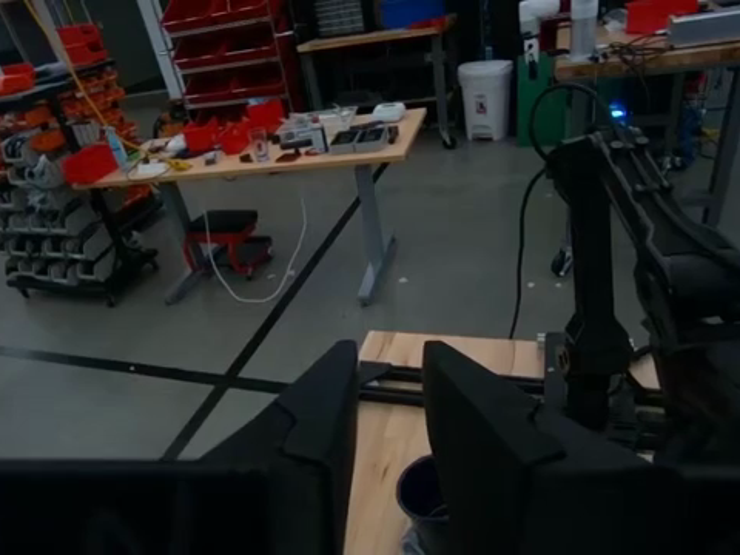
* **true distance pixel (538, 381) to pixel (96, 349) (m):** 2.72
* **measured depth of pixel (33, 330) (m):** 3.11
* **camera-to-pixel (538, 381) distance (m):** 0.83
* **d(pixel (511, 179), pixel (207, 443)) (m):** 3.01
